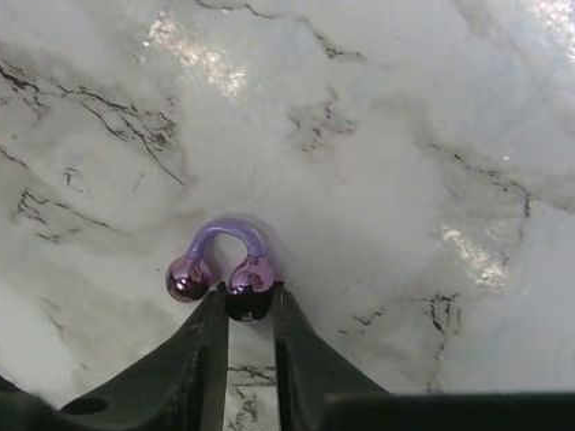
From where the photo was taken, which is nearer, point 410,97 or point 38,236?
point 410,97

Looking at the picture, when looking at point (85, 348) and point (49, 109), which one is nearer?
point (49, 109)

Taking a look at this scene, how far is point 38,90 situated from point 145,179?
1.40 inches

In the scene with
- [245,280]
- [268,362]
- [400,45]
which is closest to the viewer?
[400,45]

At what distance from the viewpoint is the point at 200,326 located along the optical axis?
11.2 centimetres

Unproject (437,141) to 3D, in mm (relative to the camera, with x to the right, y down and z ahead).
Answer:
(35, -17, 128)

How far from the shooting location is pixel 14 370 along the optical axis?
0.182 metres

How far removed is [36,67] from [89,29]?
0.74 inches

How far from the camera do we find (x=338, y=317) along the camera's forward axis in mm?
152

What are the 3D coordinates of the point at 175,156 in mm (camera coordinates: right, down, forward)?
(-29, -15, 140)

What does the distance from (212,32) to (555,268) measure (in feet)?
0.335

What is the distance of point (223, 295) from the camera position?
0.461ft

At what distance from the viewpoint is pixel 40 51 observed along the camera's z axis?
13.4cm

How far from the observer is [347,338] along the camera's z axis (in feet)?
0.506

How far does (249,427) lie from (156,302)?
54mm

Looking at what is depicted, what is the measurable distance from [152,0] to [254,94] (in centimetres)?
3.2

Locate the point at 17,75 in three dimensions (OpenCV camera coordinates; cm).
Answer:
(-7.0, -3.6, 13.8)

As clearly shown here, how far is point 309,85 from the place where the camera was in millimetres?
127

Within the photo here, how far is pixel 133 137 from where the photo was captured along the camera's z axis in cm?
14.0

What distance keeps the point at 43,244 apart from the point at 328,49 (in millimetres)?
101

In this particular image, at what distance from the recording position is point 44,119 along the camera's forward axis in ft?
0.465

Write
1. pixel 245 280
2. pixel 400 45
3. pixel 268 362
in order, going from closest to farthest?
pixel 400 45, pixel 245 280, pixel 268 362

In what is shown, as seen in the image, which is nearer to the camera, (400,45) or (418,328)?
(400,45)
